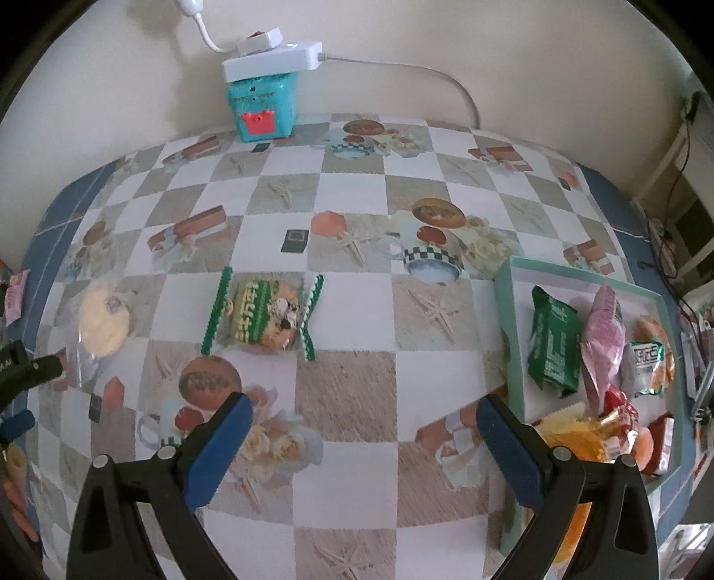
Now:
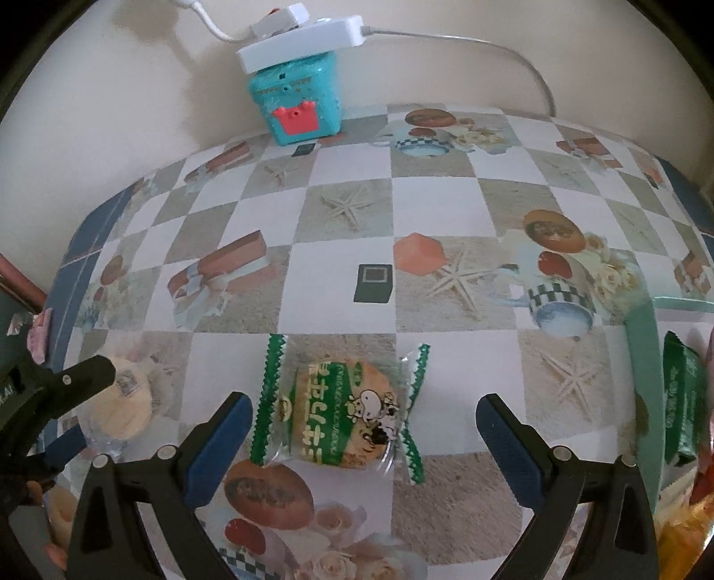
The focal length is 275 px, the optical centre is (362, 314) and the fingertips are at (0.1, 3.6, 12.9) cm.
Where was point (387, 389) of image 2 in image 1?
[292, 296]
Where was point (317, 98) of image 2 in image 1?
[277, 108]
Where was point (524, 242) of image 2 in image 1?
[408, 219]
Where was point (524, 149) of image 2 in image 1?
[434, 154]
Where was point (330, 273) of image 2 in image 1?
[267, 234]
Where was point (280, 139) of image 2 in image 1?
[244, 137]
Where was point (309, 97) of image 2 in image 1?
[271, 107]
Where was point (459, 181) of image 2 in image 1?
[370, 176]
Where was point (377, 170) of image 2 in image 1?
[311, 166]
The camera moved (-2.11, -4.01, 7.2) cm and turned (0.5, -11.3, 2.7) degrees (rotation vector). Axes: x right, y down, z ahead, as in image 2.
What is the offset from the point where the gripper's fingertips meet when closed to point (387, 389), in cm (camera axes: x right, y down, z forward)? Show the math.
Match in image 1: (292, 296)
Lens distortion: small
Corrected for the turn = (292, 296) rotated by (-0.5, 11.3, -2.7) degrees = (347, 301)
Shift in y = 301 - 389 = -88 px
Pixels from centre = 301 - 314 = -13 px
Depth = (focal length * move down - pixels from centre * move ahead) / shift = (275 * (-4.01) - (-13) * 7.2) / (-88) = (-1102.75 - (-93.6)) / (-88) = -1009.15 / (-88) = 11.5 cm
Right of the camera = (x - centre x) * depth / focal length = (387 - 362) * 11.5 / 275 = 1.0 cm
Down from the camera = (y - centre y) * depth / focal length = (389 - 314) * 11.5 / 275 = 3.1 cm
Offset = (right, down, depth) - fingertips = (1.0, 3.1, 11.5) - (0.1, 3.6, 12.9) = (0.9, -0.5, -1.4) cm
Between the fingers? yes
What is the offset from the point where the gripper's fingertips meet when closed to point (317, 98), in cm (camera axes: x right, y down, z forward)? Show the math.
Match in image 1: (277, 108)
Lens distortion: too large to triangulate
Depth ~ 19.0 cm
Right of the camera ~ -4.0 cm
Down from the camera ~ -19.6 cm
Offset = (right, down, depth) - fingertips = (-4.0, -19.6, 19.0) - (0.1, 3.6, 12.9) = (-4.1, -23.2, 6.1) cm
Between the fingers? no
